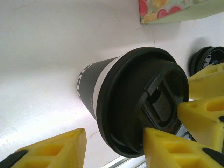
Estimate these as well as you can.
To grab the black lid at x=140, y=105, do I steer left or right? right
how far is the black lid at x=140, y=105 off the gripper line vertically in the hand cam
Measure in mm. Count down as positive. -26
